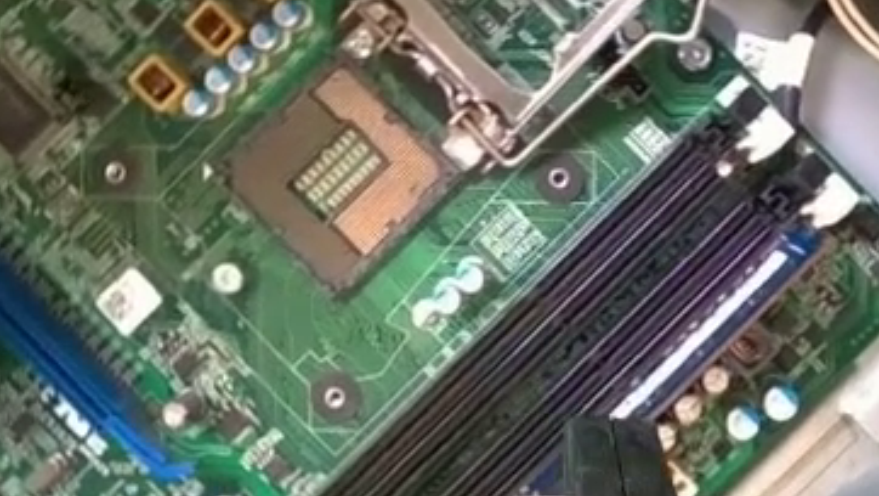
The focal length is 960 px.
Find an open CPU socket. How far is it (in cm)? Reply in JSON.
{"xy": [338, 166], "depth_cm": 22.8}
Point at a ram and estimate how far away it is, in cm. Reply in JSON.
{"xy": [717, 307], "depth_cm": 21.3}
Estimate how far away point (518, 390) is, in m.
0.22
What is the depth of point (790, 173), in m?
0.21
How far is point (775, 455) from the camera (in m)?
0.24
